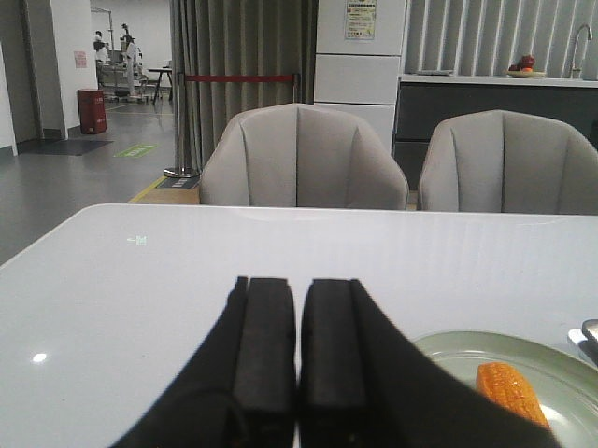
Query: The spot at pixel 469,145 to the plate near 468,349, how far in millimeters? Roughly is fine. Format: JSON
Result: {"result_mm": 842}
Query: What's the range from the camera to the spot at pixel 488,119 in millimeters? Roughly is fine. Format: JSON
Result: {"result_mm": 1213}
